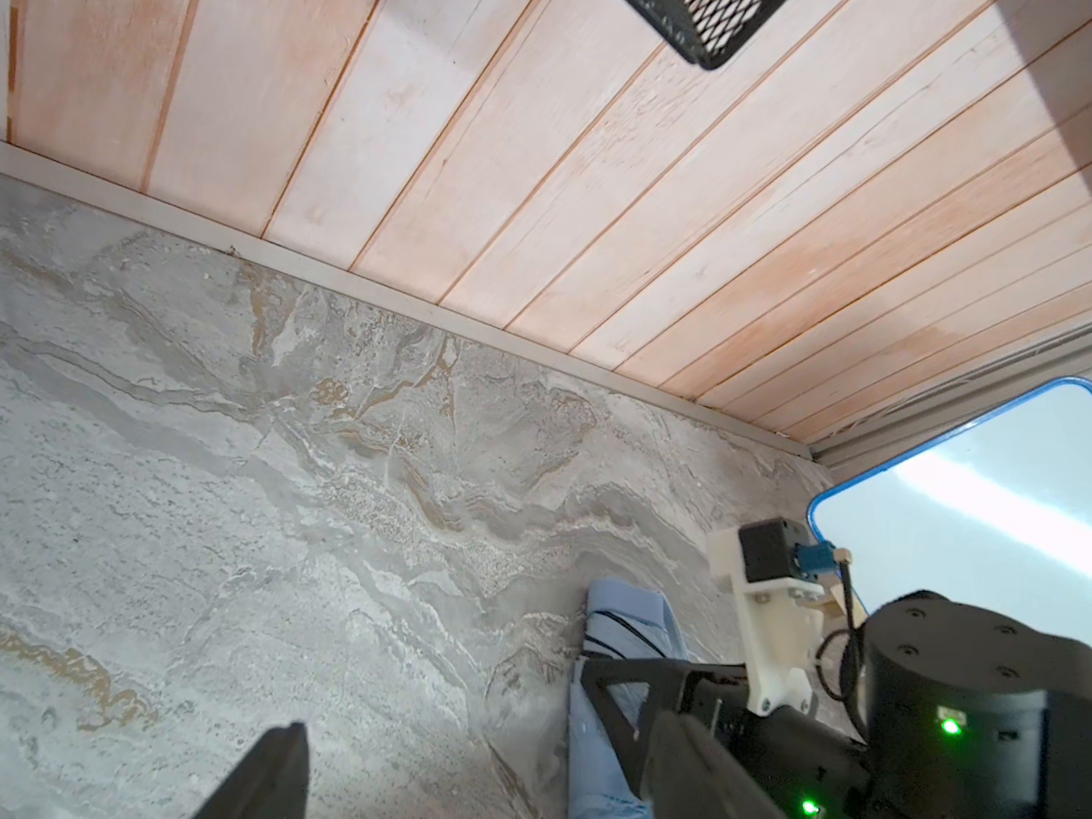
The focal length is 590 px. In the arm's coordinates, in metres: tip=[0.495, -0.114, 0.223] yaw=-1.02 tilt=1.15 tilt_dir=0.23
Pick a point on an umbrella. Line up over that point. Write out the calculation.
Umbrella: at (610, 771)
Going straight down, the gripper lands at: (183, 789)
Error right in the picture ≈ 0.206 m
Error up in the picture ≈ 0.011 m
Picture right, in the arm's axes = (cos(yaw), sin(yaw)) = (cos(-1.02), sin(-1.02)) = (0.523, -0.852)
Picture up, in the arm's axes = (-sin(yaw), cos(yaw)) = (0.852, 0.523)
Move = error right * picture right + error up * picture up = 0.206 * (0.523, -0.852) + 0.011 * (0.852, 0.523) = (0.117, -0.170) m
Target = tip + move = (0.495, -0.114) + (0.117, -0.170) = (0.612, -0.284) m
Length of the move = sqrt(0.117^2 + (-0.170)^2) = 0.206 m
Already lined up (within 0.02 m)? 0.206 >= 0.02, so no
